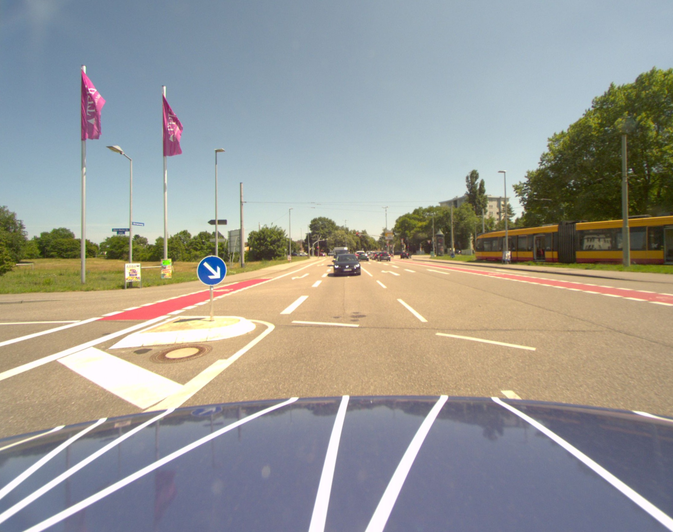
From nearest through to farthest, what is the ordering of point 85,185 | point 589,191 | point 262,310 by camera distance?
point 262,310 → point 85,185 → point 589,191

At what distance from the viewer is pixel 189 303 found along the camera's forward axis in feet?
33.8

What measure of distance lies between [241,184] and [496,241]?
97.8ft

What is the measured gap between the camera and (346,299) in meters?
9.93

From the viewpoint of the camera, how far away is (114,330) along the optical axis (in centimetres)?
692

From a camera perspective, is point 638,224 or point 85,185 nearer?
point 85,185

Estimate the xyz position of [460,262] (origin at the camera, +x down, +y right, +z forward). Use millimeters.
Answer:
(-543, 15238, 35348)

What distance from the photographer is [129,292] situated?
1423cm

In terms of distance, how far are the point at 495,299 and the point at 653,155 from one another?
29463mm

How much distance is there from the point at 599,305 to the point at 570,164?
31.6m

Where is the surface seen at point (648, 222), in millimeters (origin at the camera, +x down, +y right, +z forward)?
(-2757, 20028, 17861)

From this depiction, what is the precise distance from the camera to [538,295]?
9698 mm

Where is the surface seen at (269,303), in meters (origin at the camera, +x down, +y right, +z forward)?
(1.23, -2.22, 9.84)

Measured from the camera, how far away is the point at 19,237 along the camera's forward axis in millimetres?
45235

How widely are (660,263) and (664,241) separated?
139 cm

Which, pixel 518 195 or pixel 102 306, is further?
pixel 518 195

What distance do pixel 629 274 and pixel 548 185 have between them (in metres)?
23.3

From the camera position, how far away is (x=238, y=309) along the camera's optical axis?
9021mm

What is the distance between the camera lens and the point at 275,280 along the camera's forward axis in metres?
18.5

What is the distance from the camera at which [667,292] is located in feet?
31.9

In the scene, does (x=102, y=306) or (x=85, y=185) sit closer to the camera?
(x=102, y=306)

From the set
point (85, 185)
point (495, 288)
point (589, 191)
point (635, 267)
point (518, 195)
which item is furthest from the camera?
point (518, 195)

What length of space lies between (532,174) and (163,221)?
143 ft
